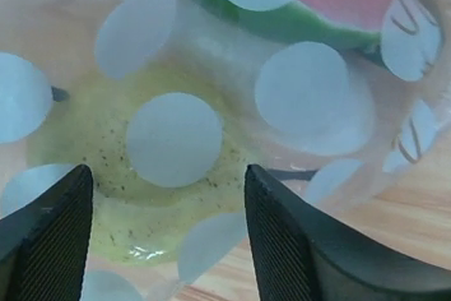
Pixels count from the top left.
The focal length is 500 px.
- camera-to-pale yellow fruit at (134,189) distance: 14.1 centimeters.
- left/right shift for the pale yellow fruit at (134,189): Left 1.0 centimeters.
